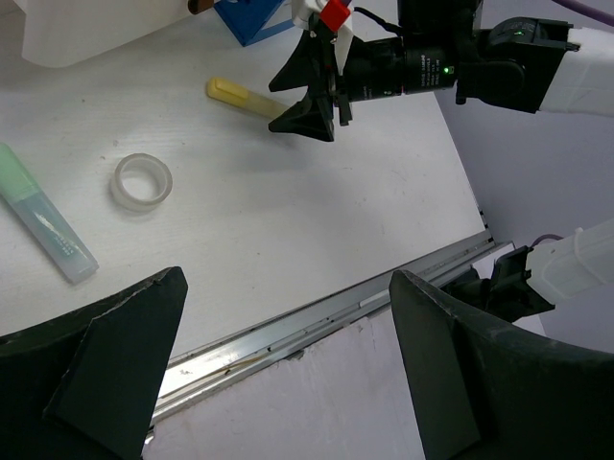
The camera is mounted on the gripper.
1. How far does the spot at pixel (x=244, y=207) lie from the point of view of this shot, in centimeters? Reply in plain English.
The z-distance from the camera to the spot at pixel (x=244, y=207) is 41.4 centimeters.
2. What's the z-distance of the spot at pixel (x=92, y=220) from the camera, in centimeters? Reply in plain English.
From where the picture was taken, the spot at pixel (x=92, y=220) is about 31.6 centimeters away.
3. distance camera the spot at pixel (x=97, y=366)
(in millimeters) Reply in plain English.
The spot at pixel (x=97, y=366) lies at roughly 87 millimeters from the camera.
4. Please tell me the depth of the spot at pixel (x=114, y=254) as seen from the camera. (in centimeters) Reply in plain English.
Relative to the camera, the spot at pixel (x=114, y=254) sits at a depth of 32.0 centimeters.
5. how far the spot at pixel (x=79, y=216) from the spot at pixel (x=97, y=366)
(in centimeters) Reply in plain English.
The segment joining the spot at pixel (x=79, y=216) and the spot at pixel (x=97, y=366) has a length of 26.7 centimeters.
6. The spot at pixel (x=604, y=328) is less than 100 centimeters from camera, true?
Yes.
